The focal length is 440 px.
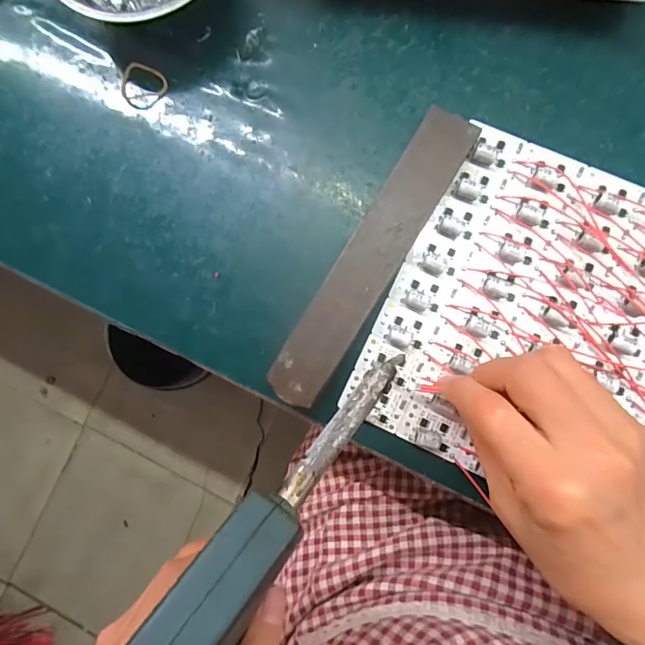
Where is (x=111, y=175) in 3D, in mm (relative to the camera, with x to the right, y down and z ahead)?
(-145, -101, 303)

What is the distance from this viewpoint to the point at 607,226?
10.70 inches

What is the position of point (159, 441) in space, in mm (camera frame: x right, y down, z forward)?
(-377, 275, 1022)

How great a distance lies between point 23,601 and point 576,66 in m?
1.466

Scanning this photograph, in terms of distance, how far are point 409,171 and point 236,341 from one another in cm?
15.3

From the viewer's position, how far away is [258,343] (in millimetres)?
286

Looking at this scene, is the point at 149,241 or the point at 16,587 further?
the point at 16,587

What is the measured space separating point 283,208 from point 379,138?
7.8 cm

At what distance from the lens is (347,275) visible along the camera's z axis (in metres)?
0.268

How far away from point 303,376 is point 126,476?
0.967m

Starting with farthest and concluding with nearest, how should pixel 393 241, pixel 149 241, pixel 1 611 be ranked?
pixel 1 611, pixel 149 241, pixel 393 241

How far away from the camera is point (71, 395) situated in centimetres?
102.7

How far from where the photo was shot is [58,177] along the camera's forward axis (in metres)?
0.303

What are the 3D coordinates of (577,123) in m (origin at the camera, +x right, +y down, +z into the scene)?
(0.164, -0.128, 0.283)

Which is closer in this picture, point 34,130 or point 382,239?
point 382,239

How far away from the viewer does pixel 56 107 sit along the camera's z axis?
1.020 feet

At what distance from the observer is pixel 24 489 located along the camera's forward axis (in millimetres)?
1074

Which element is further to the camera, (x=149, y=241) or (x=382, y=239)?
(x=149, y=241)

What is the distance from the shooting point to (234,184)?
29.5 cm

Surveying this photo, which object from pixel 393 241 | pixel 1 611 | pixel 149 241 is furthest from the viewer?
pixel 1 611

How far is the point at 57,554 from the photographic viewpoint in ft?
3.584

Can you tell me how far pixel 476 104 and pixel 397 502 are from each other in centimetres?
30.6

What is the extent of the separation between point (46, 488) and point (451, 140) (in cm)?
121.9
